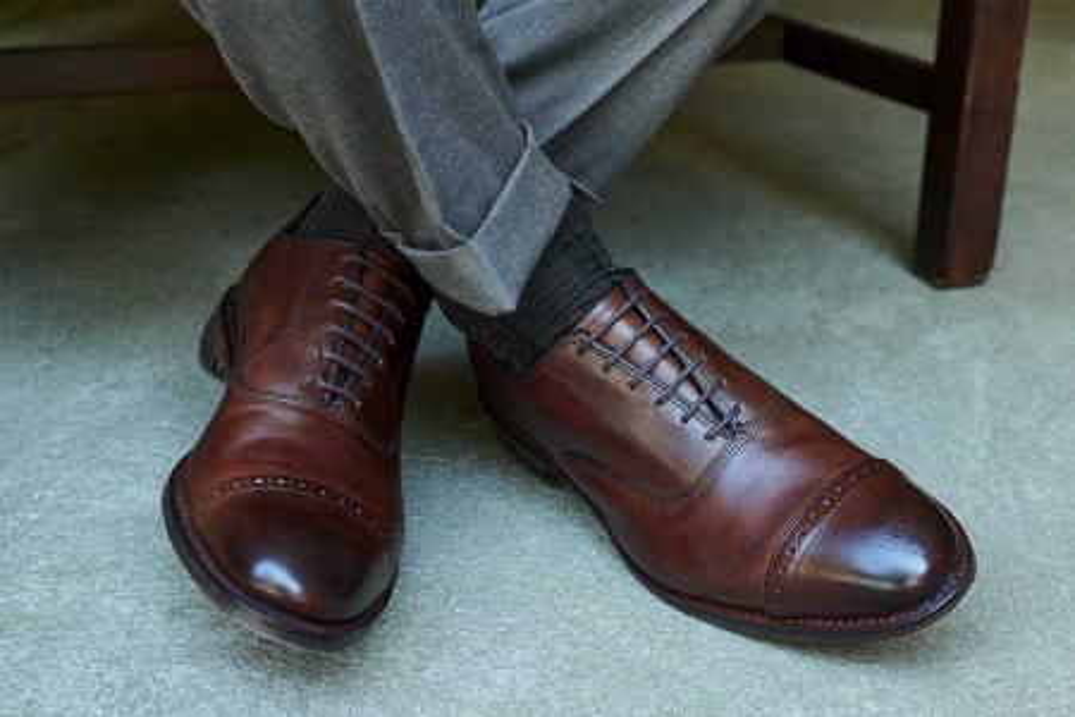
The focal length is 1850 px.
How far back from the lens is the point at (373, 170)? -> 90.7 cm
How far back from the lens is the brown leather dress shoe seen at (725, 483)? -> 95.0 cm
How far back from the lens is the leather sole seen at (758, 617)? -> 93.3 cm
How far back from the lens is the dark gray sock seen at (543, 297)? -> 98.3 cm
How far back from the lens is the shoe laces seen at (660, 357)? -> 97.7 cm
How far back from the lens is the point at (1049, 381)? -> 120.3 cm
